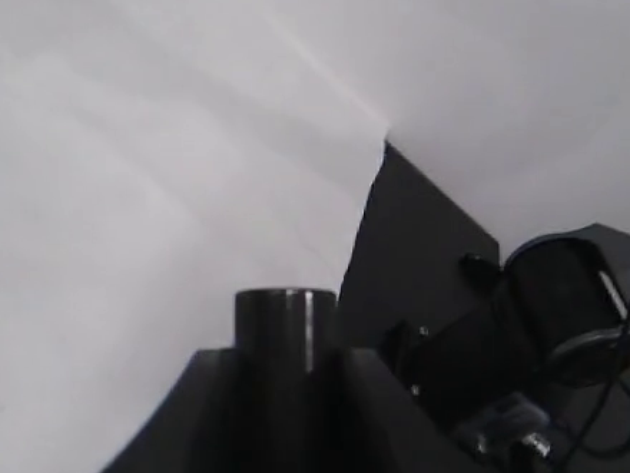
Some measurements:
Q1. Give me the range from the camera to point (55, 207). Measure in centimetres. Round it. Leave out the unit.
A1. 41

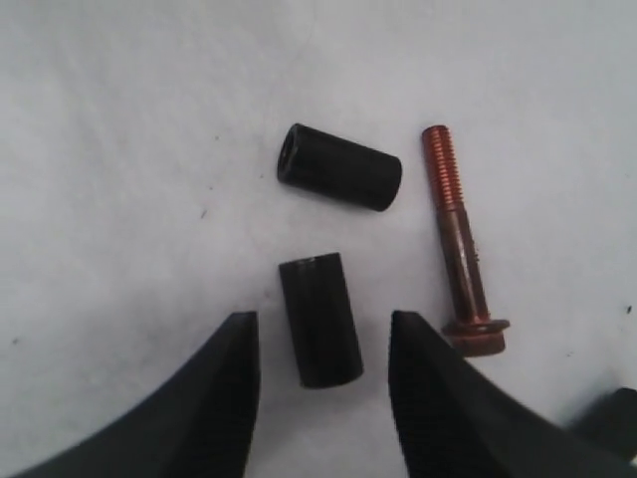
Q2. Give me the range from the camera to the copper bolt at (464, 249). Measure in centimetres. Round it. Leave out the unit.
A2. 15

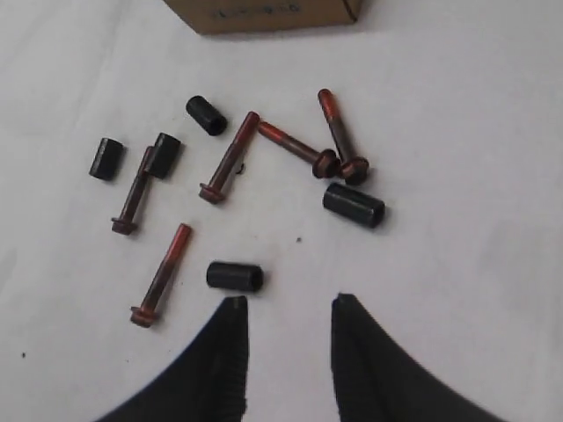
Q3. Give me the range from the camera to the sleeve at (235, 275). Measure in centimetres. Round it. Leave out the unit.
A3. 29

